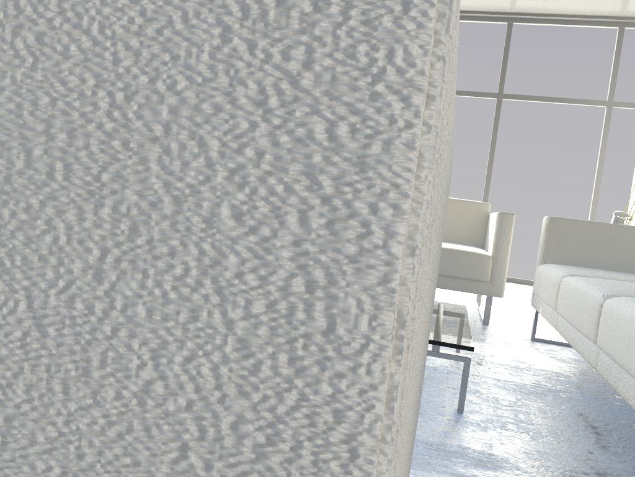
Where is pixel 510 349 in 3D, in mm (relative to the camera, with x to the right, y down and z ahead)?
(821, 472, 2345)

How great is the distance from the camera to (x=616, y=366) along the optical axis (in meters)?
1.33

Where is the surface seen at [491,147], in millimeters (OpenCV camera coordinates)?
(1656, -865, 5236)

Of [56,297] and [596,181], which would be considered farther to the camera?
[596,181]

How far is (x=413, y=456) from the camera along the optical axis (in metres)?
1.18

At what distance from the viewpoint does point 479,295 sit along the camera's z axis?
3597mm

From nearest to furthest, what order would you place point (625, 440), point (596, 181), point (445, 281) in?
point (625, 440)
point (445, 281)
point (596, 181)

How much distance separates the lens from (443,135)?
20 centimetres

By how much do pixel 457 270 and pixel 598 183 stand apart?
292 centimetres

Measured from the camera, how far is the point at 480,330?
269 cm

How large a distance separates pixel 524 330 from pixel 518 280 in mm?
2535

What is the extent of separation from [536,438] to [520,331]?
4.95 feet

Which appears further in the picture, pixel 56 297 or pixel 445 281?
pixel 445 281

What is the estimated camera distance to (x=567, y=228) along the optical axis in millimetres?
2538

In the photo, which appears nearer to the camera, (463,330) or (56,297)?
(56,297)

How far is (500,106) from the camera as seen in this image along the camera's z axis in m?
5.21

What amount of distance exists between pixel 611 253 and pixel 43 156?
8.93 feet

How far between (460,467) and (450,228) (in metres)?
2.42

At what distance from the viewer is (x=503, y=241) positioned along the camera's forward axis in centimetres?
282

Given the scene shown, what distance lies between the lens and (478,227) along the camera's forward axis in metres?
3.41

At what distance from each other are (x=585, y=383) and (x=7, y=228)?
2.11m

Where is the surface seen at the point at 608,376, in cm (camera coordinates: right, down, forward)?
(72, 34, 137)

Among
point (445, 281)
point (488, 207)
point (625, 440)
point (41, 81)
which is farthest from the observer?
point (488, 207)
